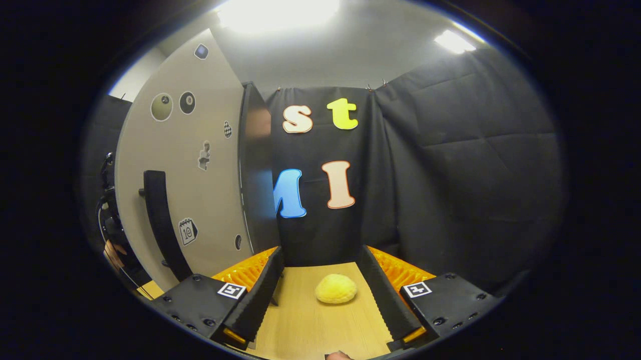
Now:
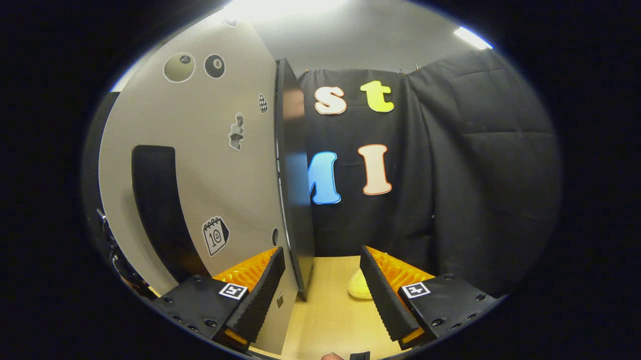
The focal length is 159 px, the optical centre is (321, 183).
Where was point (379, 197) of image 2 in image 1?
[343, 211]
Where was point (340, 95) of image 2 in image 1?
[307, 113]
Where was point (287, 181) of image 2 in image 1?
[251, 197]
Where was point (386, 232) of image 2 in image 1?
[352, 242]
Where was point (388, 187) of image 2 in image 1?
[352, 200]
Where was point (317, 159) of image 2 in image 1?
[283, 176]
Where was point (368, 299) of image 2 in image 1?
[336, 303]
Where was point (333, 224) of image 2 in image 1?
[300, 236]
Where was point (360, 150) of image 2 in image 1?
[324, 166]
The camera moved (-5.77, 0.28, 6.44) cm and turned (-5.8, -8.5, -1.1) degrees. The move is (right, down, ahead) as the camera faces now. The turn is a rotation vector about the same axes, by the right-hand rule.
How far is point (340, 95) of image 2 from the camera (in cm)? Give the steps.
Match in image 1: (307, 113)
Lens distortion: too large to triangulate
Depth by eye ≈ 84.8 cm
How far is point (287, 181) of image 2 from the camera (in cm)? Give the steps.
Match in image 1: (251, 197)
Lens distortion: small
Without the rotation = (251, 197) rotated by (5.8, 8.5, 1.1) degrees = (278, 179)
Parallax in x = 278 - 287 = -9 px, too small to triangulate
Depth by eye ≈ 35.9 cm
